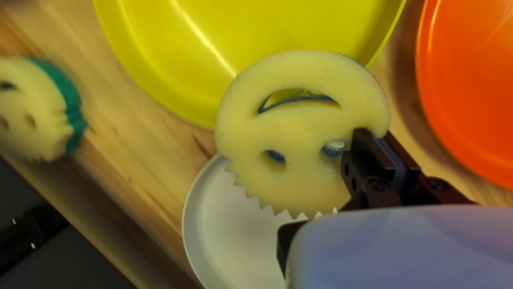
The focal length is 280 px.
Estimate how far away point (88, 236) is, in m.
0.38
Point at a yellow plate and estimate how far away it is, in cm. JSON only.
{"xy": [186, 42], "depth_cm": 25.6}
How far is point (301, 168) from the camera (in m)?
0.17
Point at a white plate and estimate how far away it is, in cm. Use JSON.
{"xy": [228, 229], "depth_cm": 32.2}
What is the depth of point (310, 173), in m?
0.17
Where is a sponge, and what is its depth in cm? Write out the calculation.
Position in the image: (305, 95)
Edge pixels: (258, 198), (337, 53)
Size in pixels = √((337 − 258)² + (198 − 53)²) = 165 px
Real size ≈ 9.7 cm
Distance from the camera = focal length × real size ÷ size in pixels = 280 × 9.7 ÷ 165 = 16.5 cm
